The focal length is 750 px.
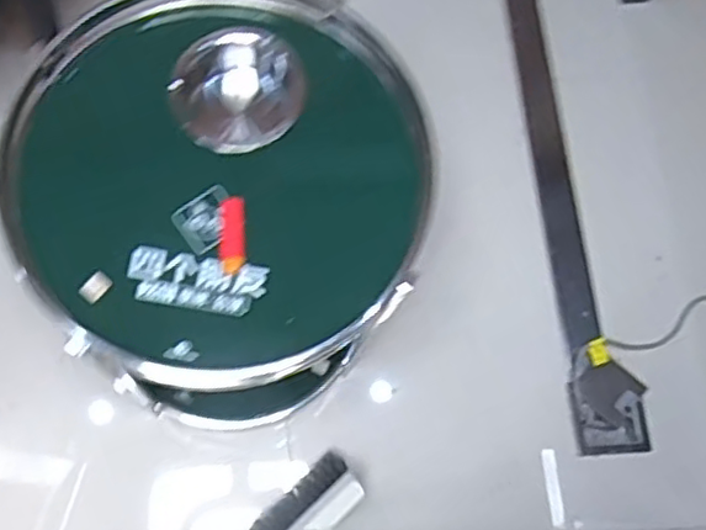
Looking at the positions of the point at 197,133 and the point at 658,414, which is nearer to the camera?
the point at 197,133

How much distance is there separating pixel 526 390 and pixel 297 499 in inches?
19.77

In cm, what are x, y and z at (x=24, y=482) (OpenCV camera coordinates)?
(-76.1, 50.4, 163.3)

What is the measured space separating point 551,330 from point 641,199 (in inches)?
12.77

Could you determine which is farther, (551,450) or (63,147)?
(551,450)

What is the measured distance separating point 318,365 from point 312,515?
0.25 m

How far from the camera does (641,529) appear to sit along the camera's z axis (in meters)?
1.37

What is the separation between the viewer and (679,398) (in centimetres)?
137.1

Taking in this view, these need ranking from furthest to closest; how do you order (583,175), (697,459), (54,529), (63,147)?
(54,529)
(583,175)
(697,459)
(63,147)

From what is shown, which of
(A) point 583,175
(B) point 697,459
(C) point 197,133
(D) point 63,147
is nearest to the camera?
(D) point 63,147

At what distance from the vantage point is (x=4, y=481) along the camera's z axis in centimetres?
157.7

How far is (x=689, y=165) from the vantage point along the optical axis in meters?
1.54

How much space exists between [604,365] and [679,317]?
0.587 ft

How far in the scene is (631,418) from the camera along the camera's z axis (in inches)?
53.65

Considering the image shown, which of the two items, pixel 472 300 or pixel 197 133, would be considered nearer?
pixel 197 133

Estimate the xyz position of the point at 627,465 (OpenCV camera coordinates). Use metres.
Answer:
(0.468, 0.349, 1.364)

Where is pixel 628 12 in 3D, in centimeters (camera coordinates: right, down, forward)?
(55.1, -51.1, 164.5)

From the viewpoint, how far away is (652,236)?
1.50 m

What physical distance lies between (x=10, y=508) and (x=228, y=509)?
3.983ft

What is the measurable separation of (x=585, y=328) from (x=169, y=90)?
0.90m

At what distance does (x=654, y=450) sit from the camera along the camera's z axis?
134.4 cm

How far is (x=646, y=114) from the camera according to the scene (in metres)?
1.57

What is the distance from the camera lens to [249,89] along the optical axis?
91.7 centimetres
